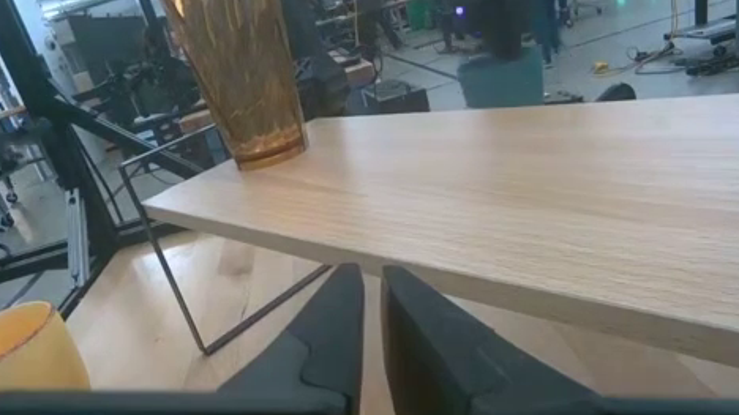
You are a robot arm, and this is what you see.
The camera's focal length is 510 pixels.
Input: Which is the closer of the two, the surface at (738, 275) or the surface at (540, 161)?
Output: surface at (738, 275)
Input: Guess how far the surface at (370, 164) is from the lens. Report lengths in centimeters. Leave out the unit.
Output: 33
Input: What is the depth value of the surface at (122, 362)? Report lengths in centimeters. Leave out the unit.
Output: 42
